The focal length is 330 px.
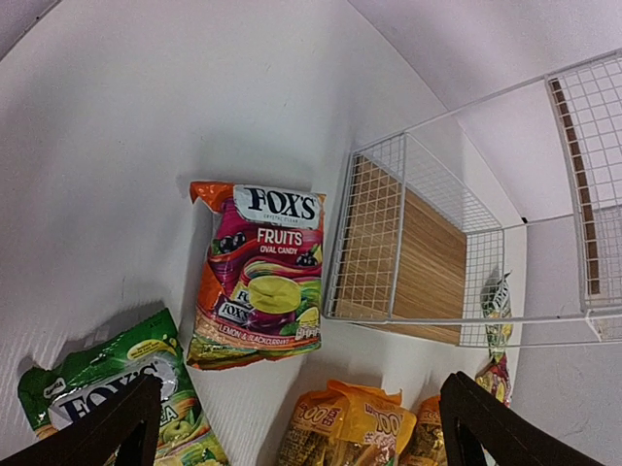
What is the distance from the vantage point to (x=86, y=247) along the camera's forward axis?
20.5 centimetres

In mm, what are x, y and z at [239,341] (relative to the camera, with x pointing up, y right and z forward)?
(-85, -46, 236)

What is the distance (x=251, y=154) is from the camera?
0.302 m

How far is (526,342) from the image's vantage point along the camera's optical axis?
0.742 metres

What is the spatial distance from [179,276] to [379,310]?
224mm

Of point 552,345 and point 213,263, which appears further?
point 552,345

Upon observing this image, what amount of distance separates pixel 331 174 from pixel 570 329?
822 mm

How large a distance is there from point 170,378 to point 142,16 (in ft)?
1.038

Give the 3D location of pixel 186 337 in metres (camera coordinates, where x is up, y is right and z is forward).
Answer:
(-0.086, -0.090, 0.240)

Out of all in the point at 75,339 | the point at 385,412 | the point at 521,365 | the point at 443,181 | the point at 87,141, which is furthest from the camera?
the point at 521,365

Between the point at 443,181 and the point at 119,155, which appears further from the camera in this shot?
the point at 443,181

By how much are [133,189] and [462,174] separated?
570 millimetres

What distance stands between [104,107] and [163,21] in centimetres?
11.3

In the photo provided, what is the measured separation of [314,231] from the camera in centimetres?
29.3

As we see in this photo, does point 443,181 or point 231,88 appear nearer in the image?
point 231,88

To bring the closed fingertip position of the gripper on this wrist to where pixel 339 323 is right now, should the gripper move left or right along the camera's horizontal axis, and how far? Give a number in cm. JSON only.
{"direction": "right", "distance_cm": 4.1}

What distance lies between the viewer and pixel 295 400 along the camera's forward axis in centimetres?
29.2

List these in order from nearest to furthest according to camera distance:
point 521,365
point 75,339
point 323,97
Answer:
point 75,339, point 323,97, point 521,365

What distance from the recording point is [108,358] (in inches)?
7.28

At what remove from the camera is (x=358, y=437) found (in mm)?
243

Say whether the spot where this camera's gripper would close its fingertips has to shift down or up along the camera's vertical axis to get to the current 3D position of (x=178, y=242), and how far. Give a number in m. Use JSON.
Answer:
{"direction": "up", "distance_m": 0.041}

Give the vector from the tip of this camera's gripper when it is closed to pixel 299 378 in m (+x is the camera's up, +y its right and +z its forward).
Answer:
(-0.093, -0.001, 0.206)

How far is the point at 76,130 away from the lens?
0.680 feet

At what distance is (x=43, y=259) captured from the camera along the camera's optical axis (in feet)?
0.602

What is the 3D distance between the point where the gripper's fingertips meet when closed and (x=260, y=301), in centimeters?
16.0

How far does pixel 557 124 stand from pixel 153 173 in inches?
12.44

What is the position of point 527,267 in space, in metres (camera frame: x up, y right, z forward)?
(-0.120, 0.678, 0.833)
